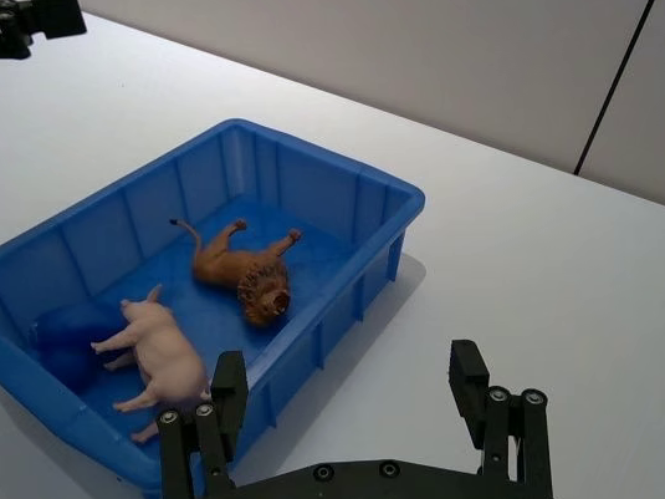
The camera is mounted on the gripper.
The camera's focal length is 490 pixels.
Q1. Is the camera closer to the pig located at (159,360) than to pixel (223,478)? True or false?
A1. false

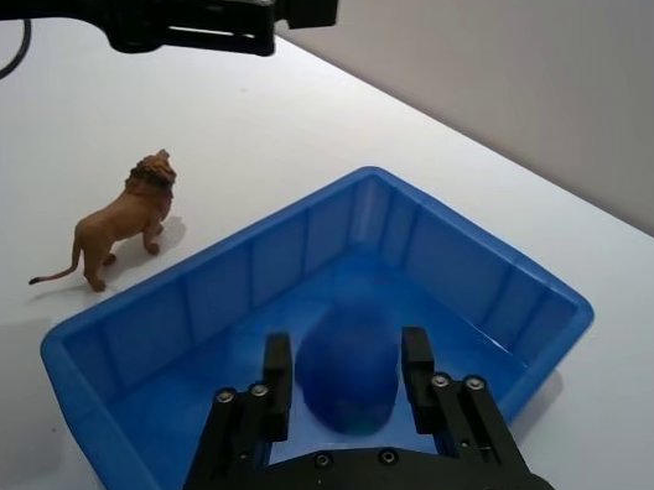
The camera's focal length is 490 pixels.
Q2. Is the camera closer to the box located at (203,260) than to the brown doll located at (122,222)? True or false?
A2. true

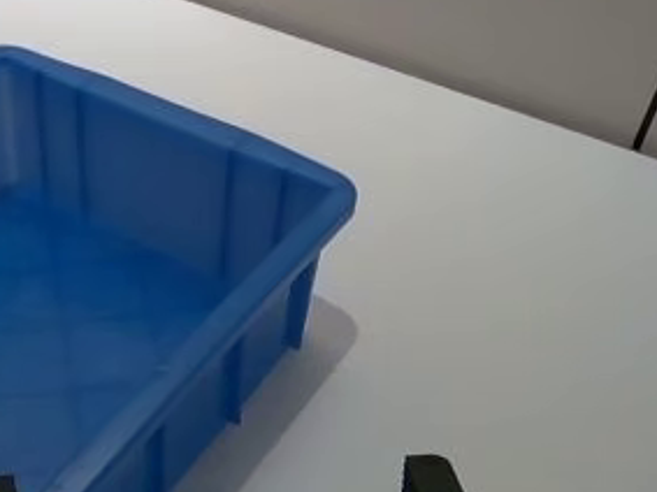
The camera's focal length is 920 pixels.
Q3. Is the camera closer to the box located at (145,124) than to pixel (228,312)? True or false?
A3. false

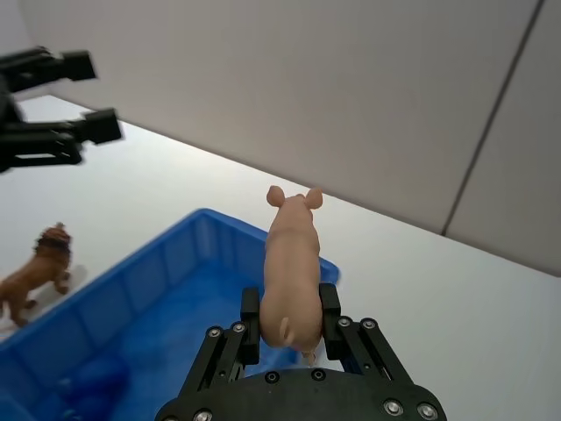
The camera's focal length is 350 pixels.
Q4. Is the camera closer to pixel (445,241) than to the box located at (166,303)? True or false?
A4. false

